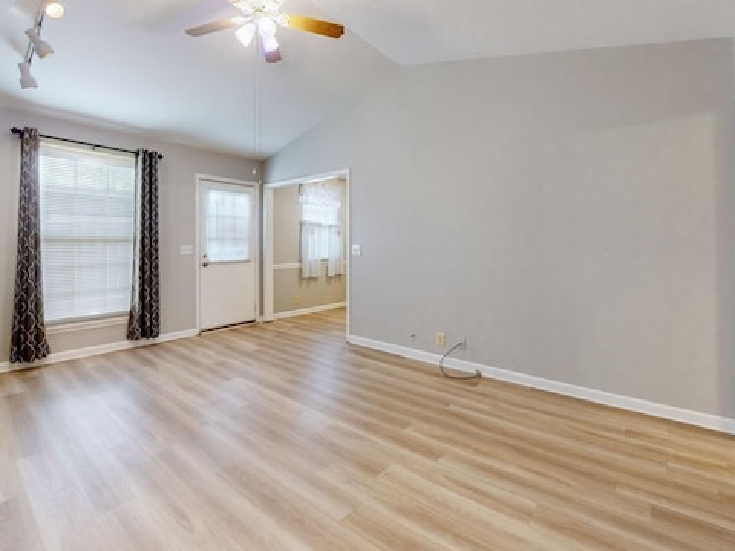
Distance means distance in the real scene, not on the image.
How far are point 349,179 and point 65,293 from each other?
3310 millimetres

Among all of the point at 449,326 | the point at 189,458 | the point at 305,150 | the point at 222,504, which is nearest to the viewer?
the point at 222,504

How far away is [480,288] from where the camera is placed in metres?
3.64

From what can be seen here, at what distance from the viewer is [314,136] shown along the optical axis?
193 inches

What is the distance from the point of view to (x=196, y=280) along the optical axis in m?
4.86

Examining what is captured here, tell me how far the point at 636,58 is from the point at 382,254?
8.43 ft

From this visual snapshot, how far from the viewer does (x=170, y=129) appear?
4198 millimetres

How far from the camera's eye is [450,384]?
337 cm

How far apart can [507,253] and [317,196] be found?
401cm

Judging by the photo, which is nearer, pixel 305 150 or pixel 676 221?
pixel 676 221

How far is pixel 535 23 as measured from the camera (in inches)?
114

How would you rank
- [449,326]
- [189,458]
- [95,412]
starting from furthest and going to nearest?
1. [449,326]
2. [95,412]
3. [189,458]

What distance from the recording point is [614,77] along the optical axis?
2968mm

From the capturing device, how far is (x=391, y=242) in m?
4.25

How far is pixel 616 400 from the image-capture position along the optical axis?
3039 mm

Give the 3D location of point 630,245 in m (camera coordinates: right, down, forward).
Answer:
(1.84, -0.21, 2.96)

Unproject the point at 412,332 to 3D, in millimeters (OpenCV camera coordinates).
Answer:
(445, 603, 4120)

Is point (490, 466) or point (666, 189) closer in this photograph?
point (490, 466)

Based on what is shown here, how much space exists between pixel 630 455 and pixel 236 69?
4.19 meters

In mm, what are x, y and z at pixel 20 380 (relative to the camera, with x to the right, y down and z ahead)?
(-3073, 928, 3091)

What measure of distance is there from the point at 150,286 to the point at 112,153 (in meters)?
1.53

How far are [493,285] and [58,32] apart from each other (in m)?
3.95

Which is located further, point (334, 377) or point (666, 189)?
point (334, 377)
